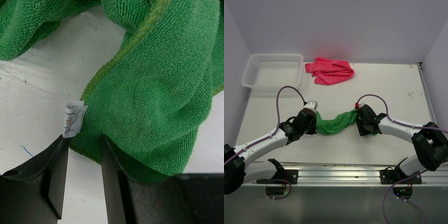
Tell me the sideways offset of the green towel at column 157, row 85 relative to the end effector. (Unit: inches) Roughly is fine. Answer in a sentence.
It's 2 inches right.
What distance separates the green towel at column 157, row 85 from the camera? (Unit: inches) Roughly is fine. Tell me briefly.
Estimated at 4 inches.
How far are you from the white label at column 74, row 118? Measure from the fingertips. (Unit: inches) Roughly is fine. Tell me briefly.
1 inch from the fingertips.
